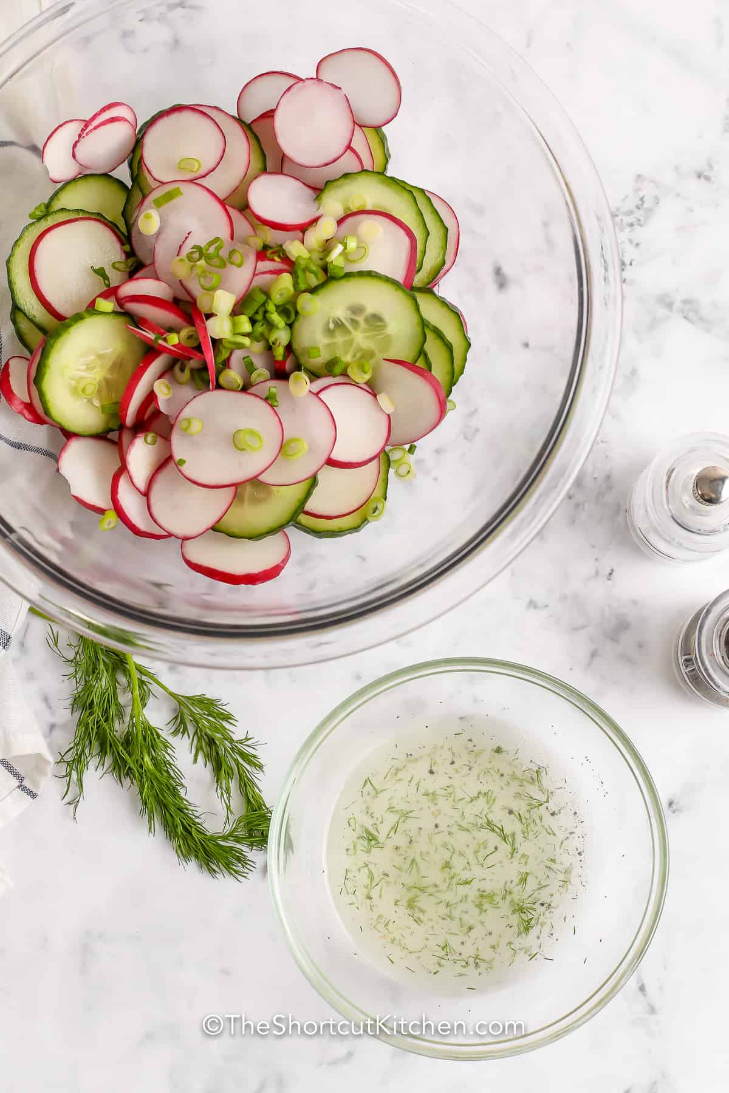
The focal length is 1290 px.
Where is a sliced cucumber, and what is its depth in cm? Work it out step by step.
Position in the image: (359, 322)
Edges: (291, 333), (418, 313)
Size in pixels = √((418 − 291)² + (333 − 313)²) = 129 px
Real size ≈ 4.0 cm
Distance = focal length × real size / size in pixels = 1290 × 4.0 / 129 = 40.0 cm
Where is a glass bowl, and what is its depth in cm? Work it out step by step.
Position in the image: (593, 908)
Edges: (471, 659), (484, 1056)
Size in pixels = √((484 − 471)² + (1056 − 659)²) = 397 px
Real size ≈ 15.3 cm
Distance = focal length × real size / size in pixels = 1290 × 15.3 / 397 = 49.7 cm
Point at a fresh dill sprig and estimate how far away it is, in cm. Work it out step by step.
Position in the image: (155, 755)
Edges: (48, 639), (254, 849)
Size in pixels = √((254 − 48)² + (849 − 639)²) = 294 px
Real size ≈ 11.3 cm
Distance = focal length × real size / size in pixels = 1290 × 11.3 / 294 = 49.6 cm
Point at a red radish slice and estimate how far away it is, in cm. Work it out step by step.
Position in the image: (224, 436)
Edges: (173, 458), (280, 419)
Size in pixels = √((280 − 173)² + (458 − 419)²) = 114 px
Real size ≈ 3.5 cm
Distance = focal length × real size / size in pixels = 1290 × 3.5 / 114 = 39.6 cm
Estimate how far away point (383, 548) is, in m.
0.455
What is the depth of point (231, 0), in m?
0.440
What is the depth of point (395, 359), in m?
0.399
